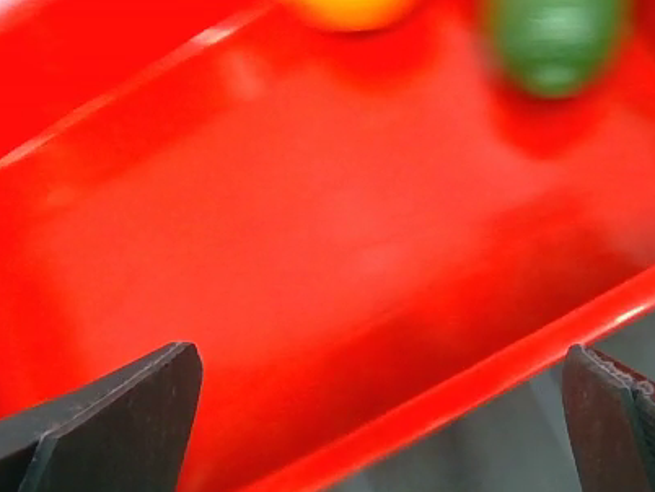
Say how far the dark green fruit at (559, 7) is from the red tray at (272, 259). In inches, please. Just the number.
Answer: 7.4
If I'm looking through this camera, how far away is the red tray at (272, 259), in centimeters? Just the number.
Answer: 34.9
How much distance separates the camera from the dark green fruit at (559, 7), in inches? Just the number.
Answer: 11.0
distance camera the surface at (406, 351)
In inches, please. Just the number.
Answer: 12.3
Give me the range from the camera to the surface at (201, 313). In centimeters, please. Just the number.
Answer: 35.2
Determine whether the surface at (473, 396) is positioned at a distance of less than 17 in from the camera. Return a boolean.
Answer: true
